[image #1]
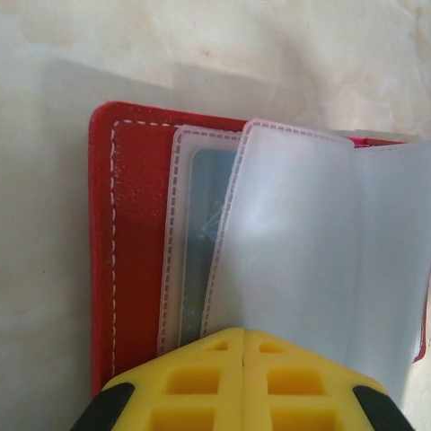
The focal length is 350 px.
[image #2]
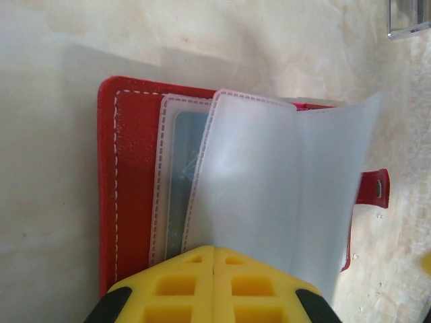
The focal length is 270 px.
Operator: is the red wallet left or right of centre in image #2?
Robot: left
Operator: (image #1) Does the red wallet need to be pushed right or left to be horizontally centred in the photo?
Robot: right
